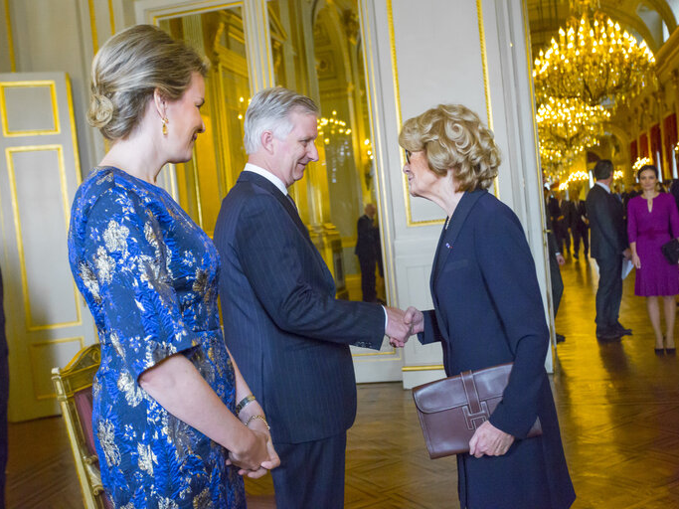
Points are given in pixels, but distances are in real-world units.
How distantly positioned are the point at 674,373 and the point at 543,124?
33.6ft

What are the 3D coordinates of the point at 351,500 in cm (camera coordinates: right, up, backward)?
(6, -118, -321)

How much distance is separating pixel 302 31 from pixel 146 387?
5.36 m

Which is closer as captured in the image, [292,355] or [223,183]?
[292,355]

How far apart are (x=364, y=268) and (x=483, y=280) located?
170 inches

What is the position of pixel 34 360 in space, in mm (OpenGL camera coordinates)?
(-2528, -877, -5526)

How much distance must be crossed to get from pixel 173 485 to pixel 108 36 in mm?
5358

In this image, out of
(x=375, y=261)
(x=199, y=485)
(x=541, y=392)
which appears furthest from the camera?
(x=375, y=261)

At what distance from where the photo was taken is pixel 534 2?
1498 cm

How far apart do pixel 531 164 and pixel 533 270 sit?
3876 millimetres

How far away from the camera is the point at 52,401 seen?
5.59 m

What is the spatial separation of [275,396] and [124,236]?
85cm

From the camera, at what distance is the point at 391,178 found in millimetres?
5197

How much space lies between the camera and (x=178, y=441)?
122 cm

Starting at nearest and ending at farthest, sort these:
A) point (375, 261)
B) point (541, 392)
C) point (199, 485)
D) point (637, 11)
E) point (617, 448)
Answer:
1. point (199, 485)
2. point (541, 392)
3. point (617, 448)
4. point (375, 261)
5. point (637, 11)

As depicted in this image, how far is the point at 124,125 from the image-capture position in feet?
4.16

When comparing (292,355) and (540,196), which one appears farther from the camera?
(540,196)

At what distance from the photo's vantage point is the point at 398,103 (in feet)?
16.6

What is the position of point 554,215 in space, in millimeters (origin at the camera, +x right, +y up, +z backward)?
(4708, 861, -14689)

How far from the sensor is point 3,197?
17.8 feet

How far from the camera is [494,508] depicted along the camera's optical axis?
5.34 feet

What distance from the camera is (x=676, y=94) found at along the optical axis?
648 inches

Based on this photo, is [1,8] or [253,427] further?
[1,8]
